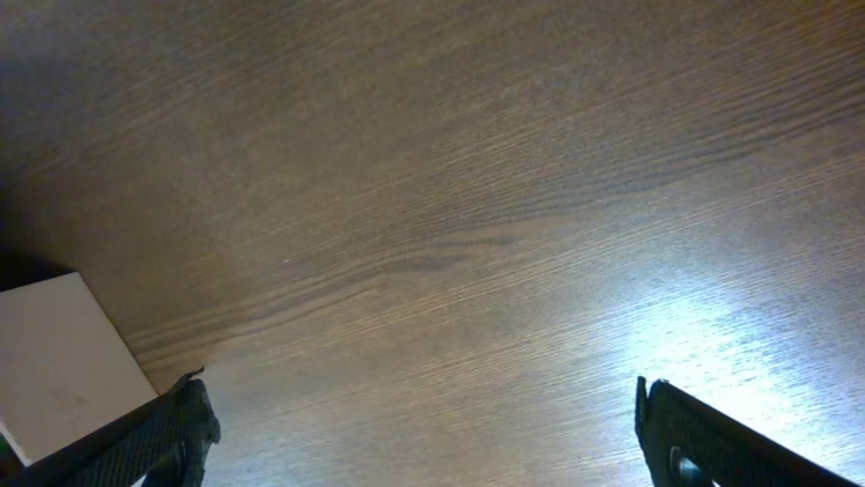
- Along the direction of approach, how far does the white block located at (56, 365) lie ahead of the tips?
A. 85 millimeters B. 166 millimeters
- B
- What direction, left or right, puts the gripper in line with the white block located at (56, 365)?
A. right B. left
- B
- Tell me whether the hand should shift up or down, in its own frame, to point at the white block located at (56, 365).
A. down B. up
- A
